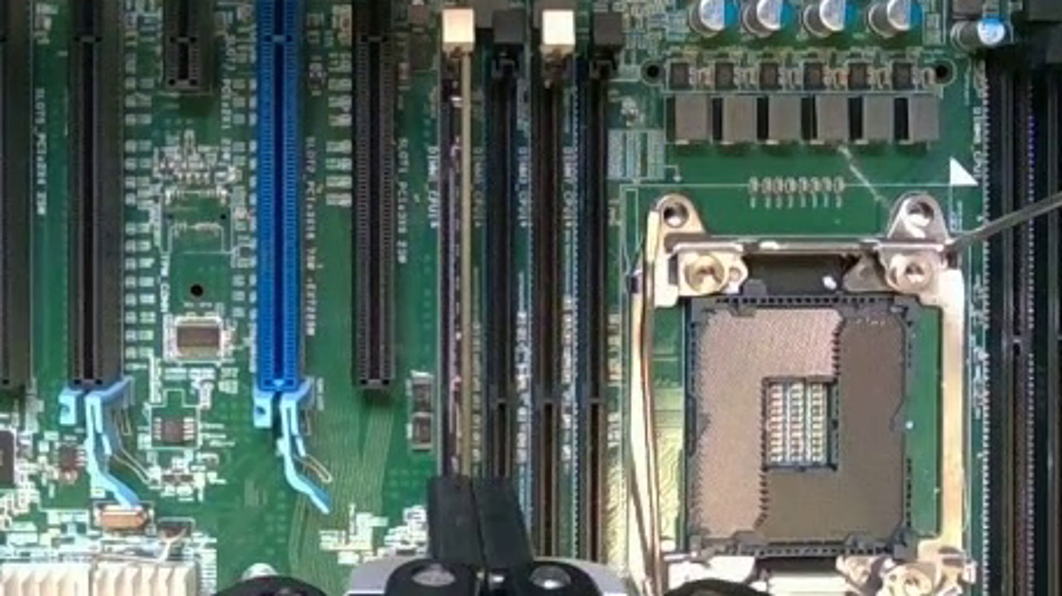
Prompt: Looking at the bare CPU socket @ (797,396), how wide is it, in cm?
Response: roughly 4.8 centimeters

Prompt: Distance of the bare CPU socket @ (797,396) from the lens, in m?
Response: Roughly 0.205 meters.

